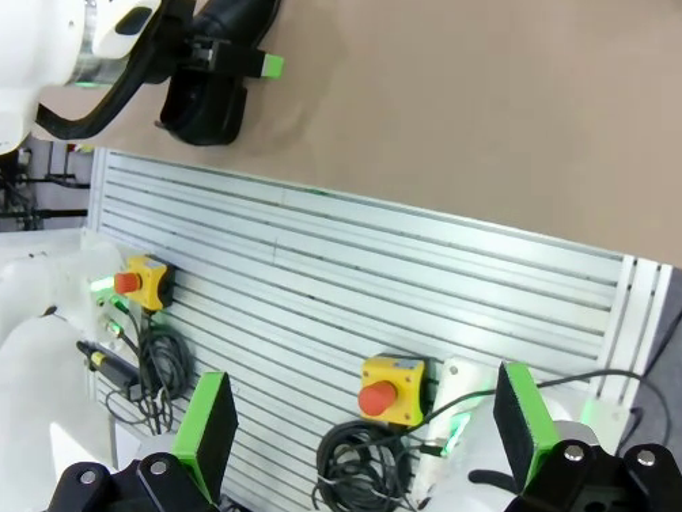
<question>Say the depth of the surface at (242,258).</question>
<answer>Around 77.4 centimetres</answer>
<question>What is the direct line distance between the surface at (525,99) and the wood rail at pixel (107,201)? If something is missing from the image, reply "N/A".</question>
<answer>N/A</answer>
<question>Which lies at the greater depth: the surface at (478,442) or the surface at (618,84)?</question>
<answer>The surface at (478,442)</answer>
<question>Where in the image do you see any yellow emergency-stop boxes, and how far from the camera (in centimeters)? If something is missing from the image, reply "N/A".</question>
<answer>(387,387), 57.9 centimetres</answer>
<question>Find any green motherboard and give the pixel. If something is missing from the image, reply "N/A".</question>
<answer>N/A</answer>
